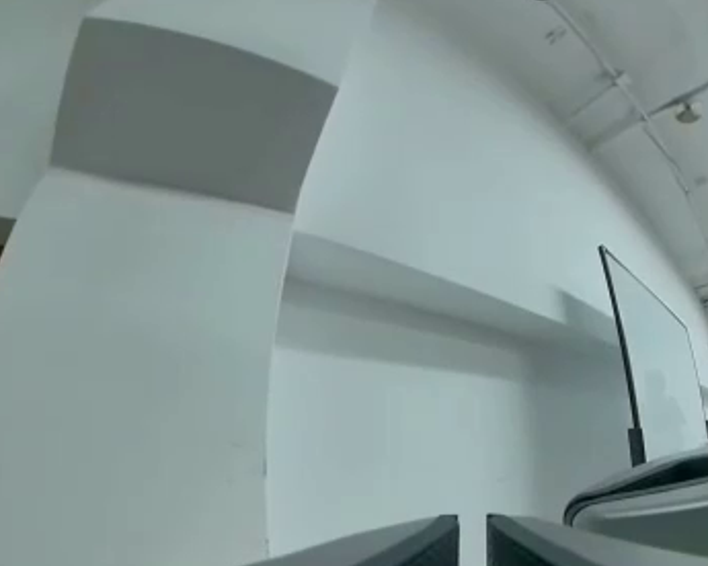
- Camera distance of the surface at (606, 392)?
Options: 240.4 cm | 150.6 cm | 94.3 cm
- 94.3 cm
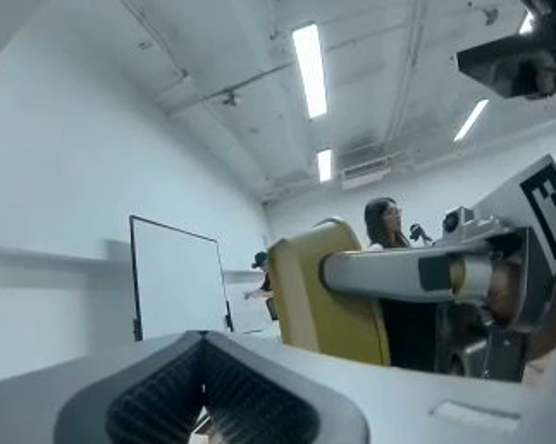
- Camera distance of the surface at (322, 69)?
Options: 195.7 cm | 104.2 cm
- 195.7 cm
